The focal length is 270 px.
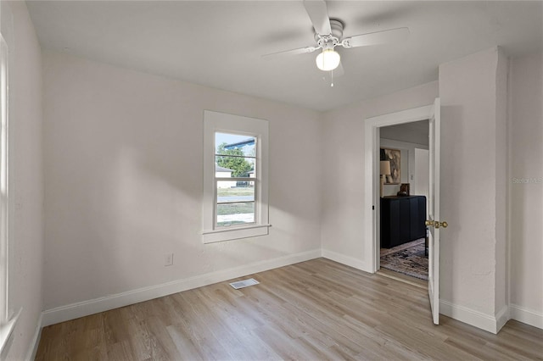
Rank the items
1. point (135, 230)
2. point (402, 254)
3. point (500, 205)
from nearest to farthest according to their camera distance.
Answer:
1. point (500, 205)
2. point (135, 230)
3. point (402, 254)

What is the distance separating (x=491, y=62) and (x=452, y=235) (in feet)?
5.10

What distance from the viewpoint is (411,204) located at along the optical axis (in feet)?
18.0

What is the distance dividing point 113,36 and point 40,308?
2270 mm

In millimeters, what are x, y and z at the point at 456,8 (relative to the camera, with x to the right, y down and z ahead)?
(1210, -1127, 1778)

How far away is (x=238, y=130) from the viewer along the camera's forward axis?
353 cm

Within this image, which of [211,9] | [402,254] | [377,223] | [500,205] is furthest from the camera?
[402,254]

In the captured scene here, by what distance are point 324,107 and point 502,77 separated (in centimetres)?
215

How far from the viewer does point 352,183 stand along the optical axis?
157 inches

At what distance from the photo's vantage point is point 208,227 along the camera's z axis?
10.8 feet

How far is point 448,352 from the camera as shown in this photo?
2.01m

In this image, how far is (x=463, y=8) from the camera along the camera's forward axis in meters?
1.78

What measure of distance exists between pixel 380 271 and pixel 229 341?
2435mm

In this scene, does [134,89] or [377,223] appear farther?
[377,223]

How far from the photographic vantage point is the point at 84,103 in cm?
254

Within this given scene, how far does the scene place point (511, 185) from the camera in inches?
99.2

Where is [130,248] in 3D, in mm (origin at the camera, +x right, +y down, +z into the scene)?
(-1434, 694, 2766)

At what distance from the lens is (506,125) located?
249cm

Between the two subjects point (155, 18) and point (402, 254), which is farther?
point (402, 254)

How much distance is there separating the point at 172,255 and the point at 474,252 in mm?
2975

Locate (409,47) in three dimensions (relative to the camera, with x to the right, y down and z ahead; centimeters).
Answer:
(117, -113, 232)

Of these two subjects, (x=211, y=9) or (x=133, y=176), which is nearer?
(x=211, y=9)

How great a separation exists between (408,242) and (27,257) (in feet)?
18.5
